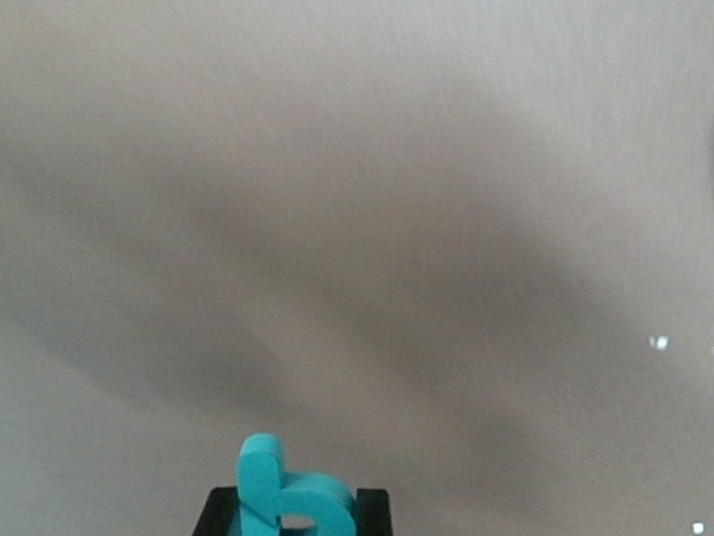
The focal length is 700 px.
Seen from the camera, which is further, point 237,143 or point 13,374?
point 13,374

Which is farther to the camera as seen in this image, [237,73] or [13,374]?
[13,374]

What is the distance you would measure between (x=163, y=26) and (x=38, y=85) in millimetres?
35

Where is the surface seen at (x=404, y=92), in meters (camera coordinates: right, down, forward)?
(0.011, -0.041, 0.164)

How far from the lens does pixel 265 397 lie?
0.191 m

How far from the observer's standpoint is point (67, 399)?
0.196m

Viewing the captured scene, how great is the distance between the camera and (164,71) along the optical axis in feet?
0.544

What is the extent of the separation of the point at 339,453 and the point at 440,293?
55mm

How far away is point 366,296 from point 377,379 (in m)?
0.024

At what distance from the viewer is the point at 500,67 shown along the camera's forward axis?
0.160 m

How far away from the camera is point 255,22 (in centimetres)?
16.1

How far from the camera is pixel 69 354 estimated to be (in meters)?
0.191

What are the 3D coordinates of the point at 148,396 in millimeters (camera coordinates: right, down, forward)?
(-58, 36, 194)

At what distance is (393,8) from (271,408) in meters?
0.108

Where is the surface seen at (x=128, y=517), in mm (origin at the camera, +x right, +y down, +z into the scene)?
(-68, 75, 207)

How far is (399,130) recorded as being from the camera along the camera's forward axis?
167 mm

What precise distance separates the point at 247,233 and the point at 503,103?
7.0 cm

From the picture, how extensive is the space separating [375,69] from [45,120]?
83mm

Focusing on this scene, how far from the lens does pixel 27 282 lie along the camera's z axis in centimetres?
18.5

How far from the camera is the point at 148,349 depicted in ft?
0.620

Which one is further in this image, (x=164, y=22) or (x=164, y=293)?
(x=164, y=293)
